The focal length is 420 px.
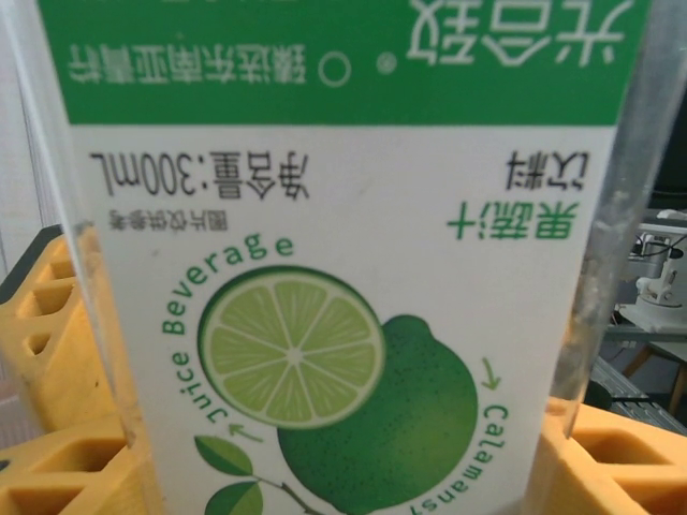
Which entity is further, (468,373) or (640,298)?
(640,298)

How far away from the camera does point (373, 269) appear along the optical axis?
46 millimetres

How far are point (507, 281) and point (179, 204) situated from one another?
3.6cm

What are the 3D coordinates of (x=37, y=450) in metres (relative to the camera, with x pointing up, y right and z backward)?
(-0.031, -0.047, -0.065)

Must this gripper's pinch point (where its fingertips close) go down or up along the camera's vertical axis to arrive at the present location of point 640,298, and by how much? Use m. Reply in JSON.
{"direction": "down", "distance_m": 0.096}

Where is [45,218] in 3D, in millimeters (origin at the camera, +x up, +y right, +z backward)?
(62, -496, -700)

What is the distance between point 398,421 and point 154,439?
0.033 meters

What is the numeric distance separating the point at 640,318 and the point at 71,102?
1457mm

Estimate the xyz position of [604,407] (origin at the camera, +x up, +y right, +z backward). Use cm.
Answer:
(-31.0, 54.1, -84.3)

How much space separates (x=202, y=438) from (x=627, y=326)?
140.4cm

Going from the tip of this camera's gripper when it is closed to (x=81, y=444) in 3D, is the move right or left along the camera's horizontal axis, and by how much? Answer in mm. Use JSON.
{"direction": "left", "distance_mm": 43}

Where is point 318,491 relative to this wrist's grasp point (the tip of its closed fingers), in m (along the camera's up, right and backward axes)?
(0.001, -0.004, 0.035)

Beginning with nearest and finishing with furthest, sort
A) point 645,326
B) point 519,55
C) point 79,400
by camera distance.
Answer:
point 519,55 < point 79,400 < point 645,326

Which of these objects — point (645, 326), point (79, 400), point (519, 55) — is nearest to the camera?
point (519, 55)

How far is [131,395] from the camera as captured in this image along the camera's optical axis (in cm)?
5.3

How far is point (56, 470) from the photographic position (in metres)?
0.063

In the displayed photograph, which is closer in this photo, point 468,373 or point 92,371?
point 468,373

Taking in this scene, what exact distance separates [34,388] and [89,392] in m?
0.014

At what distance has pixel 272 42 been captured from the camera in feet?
0.122

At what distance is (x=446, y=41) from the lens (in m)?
0.037

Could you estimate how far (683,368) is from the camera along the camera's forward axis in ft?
6.664

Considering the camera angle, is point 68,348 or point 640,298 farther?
point 640,298

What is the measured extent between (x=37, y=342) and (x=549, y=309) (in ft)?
0.329

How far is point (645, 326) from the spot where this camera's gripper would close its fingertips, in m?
1.373

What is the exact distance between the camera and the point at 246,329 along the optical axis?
0.161ft

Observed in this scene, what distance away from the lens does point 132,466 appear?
0.060 meters

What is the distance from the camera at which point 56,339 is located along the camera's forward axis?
0.088 m
